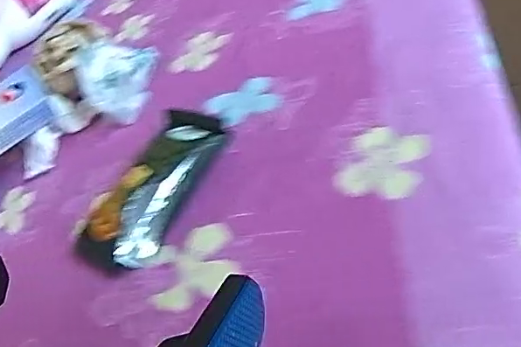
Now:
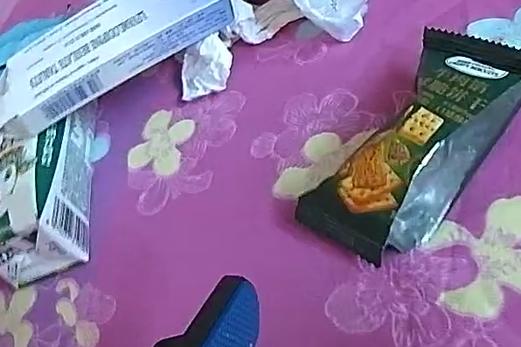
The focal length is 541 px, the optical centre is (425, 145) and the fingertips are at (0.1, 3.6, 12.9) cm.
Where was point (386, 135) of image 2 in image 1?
[118, 188]
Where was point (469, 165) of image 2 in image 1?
[173, 204]
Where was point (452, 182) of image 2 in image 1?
[158, 217]
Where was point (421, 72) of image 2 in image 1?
[154, 142]
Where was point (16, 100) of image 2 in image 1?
out of view
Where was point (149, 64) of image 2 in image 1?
out of view
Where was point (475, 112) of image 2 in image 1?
[171, 165]
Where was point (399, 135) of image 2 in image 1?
[123, 188]
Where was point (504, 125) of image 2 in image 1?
[203, 172]
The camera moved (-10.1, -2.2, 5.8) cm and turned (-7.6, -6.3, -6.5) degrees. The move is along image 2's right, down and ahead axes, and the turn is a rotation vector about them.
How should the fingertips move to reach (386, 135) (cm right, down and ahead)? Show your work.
In image 1: (118, 188)
Lens distortion: too large to triangulate
Depth by eye ≈ 16.9 cm
Right of the camera = (x - centre x) × depth / focal length = (386 - 425) × 16.9 / 541 = -1.2 cm
Down from the camera = (y - centre y) × depth / focal length = (135 - 145) × 16.9 / 541 = -0.3 cm
Offset = (right, down, depth) - fingertips = (-1.2, -0.3, 16.9) - (0.1, 3.6, 12.9) = (-1.3, -3.9, 4.0) cm
Would the fingertips close on that exact spot? no
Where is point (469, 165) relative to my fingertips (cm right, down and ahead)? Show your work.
In image 1: (173, 204)
Lens distortion: too large to triangulate
Depth by eye ≈ 17.2 cm
Right of the camera = (x - centre x) × depth / focal length = (469 - 425) × 17.2 / 541 = 1.4 cm
Down from the camera = (y - centre y) × depth / focal length = (165 - 145) × 17.2 / 541 = 0.6 cm
Offset = (right, down, depth) - fingertips = (1.4, 0.6, 17.2) - (0.1, 3.6, 12.9) = (1.3, -3.0, 4.3) cm
Would the fingertips close on that exact spot? no
